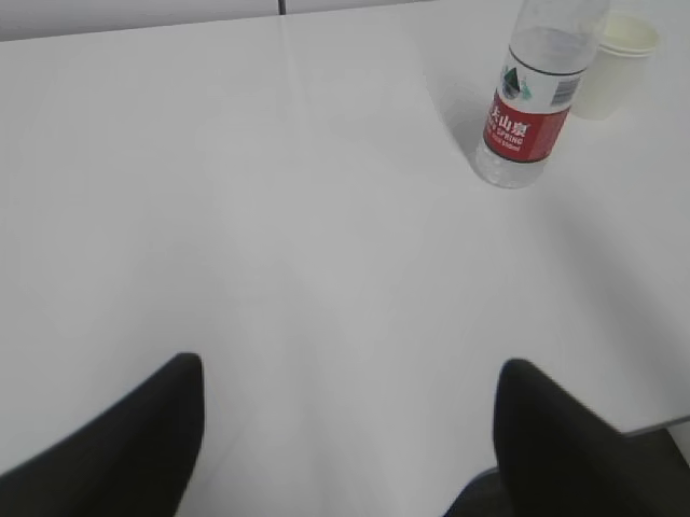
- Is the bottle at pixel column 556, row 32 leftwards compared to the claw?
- No.
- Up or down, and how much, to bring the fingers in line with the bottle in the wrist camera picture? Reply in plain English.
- Should be 7.4 centimeters up.
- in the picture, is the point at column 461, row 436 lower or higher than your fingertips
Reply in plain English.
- In the picture, the point at column 461, row 436 appears lower than the fingertips.
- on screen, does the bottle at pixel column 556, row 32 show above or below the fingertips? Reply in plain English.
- In the picture, the bottle at pixel column 556, row 32 is above the fingertips.
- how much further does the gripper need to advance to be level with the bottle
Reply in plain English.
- 29.0 centimeters from the fingertips.
